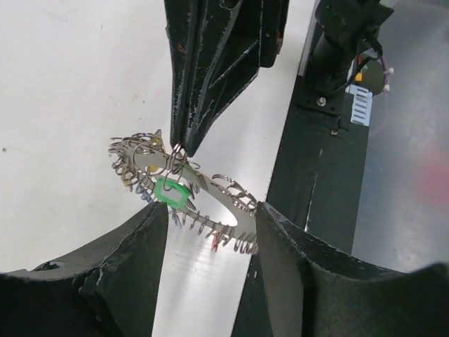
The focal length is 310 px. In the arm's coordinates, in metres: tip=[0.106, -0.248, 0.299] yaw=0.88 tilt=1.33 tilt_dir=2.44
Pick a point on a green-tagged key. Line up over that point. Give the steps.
Green-tagged key: pixel (173, 196)
Spot straight below the gripper: (199, 277)
Error right in the picture ≈ -0.024 m
Error up in the picture ≈ 0.027 m
Picture right, in the arm's axes = (cos(yaw), sin(yaw)) = (cos(0.88), sin(0.88)) = (0.637, 0.771)
Picture up, in the arm's axes = (-sin(yaw), cos(yaw)) = (-0.771, 0.637)
Move = error right × picture right + error up × picture up = -0.024 × (0.637, 0.771) + 0.027 × (-0.771, 0.637) = (-0.036, -0.001) m
Target = tip + move = (0.106, -0.248) + (-0.036, -0.001) = (0.070, -0.249) m
Length of the move = √((-0.036)² + (-0.001)²) = 0.036 m
Lined up before moving (within 0.02 m)? 0.036 ≥ 0.02, so no
